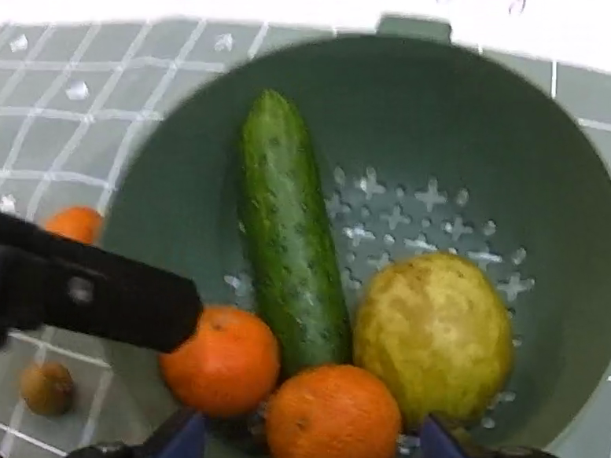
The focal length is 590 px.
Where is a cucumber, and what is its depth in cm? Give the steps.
Pixel: (289, 243)
Opposite edges: (245, 239), (329, 222)
Span in pixels = √((329 - 245)² + (239 - 222)²) = 86 px
Real span ≈ 3.5 cm
Distance = focal length · real span / span in pixels = 590 · 3.5 / 86 = 24.0 cm
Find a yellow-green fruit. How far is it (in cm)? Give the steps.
Pixel: (433, 335)
Opposite edges: (355, 348), (511, 331)
Span in pixels = √((511 - 355)² + (348 - 331)²) = 157 px
Real span ≈ 5.8 cm
Distance = focal length · real span / span in pixels = 590 · 5.8 / 157 = 21.8 cm
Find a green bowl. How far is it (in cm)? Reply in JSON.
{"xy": [438, 148], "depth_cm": 27.0}
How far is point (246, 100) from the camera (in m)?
0.255
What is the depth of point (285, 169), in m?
0.239
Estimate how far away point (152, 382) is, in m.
0.204
